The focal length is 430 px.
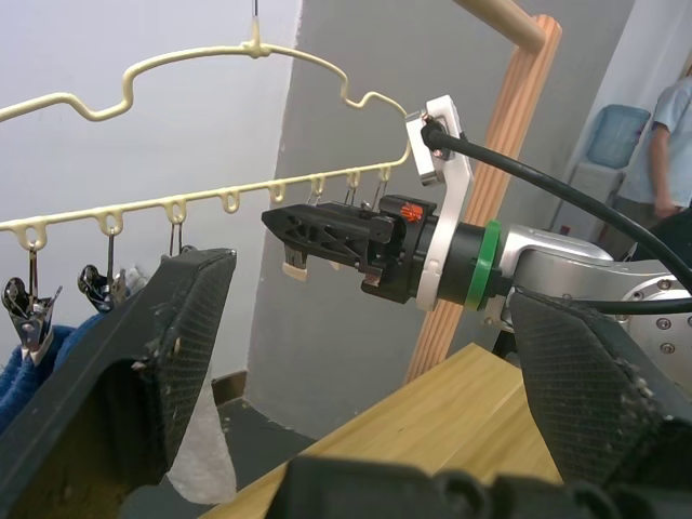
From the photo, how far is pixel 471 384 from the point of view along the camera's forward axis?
56.6cm

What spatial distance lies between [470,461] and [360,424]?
0.403 feet

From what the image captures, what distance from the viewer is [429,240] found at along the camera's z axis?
0.229 metres

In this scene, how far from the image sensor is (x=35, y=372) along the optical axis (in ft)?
0.683

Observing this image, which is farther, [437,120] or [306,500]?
[437,120]

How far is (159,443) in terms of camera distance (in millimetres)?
67

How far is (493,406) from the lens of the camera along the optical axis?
0.528 meters

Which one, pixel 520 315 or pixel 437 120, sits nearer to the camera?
pixel 520 315

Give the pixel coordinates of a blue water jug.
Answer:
(617,135)

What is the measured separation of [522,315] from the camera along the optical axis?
102 millimetres

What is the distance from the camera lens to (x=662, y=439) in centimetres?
6.0

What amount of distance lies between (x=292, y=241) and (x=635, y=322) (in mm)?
181

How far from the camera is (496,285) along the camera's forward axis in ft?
0.737

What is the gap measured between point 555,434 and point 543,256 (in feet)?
0.479

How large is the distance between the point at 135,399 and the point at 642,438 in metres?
0.075

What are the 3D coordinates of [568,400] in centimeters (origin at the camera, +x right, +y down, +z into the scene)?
(4.2, 2.6, 7.9)

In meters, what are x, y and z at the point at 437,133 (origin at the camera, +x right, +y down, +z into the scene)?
(0.046, -0.063, 0.214)

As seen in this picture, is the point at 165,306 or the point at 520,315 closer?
the point at 165,306
